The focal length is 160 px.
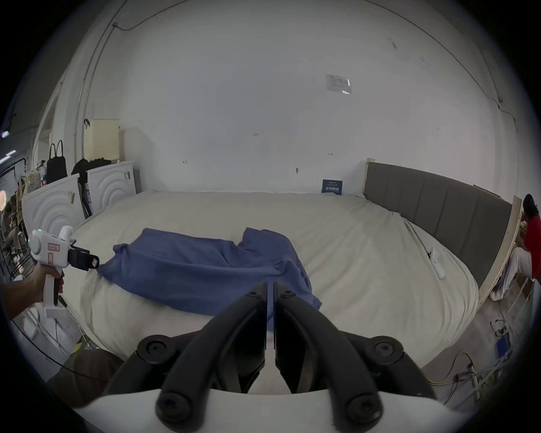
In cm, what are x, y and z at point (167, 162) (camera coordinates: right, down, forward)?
(-97.5, -51.4, 125.9)

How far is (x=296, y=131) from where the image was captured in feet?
3.725

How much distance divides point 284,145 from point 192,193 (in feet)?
2.682

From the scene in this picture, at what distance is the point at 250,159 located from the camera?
1233 millimetres

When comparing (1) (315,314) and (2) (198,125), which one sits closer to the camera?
(1) (315,314)

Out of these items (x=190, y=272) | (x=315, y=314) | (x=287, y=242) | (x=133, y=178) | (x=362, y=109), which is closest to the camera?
(x=315, y=314)

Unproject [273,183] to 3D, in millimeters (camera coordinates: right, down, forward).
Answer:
(23, -270, 1298)

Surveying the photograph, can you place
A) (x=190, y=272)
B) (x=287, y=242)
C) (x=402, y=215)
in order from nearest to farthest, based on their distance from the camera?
(x=190, y=272) → (x=287, y=242) → (x=402, y=215)

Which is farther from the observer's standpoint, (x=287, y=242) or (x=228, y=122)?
(x=228, y=122)

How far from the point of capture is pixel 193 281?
1.072 feet

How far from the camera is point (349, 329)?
0.237m

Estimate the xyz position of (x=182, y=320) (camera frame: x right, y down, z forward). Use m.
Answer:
(-0.178, 0.208, 0.246)

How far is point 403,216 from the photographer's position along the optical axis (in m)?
0.672

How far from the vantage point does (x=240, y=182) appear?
1304 millimetres

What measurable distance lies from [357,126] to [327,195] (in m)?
0.669

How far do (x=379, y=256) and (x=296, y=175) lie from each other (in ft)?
3.162

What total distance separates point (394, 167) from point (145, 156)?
213.4 centimetres

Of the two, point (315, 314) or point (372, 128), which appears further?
point (372, 128)

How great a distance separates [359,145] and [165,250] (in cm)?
147.8

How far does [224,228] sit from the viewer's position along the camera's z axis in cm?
61.9

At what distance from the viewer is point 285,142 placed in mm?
1175

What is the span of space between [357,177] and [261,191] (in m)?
0.848

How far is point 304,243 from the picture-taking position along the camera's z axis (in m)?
0.532
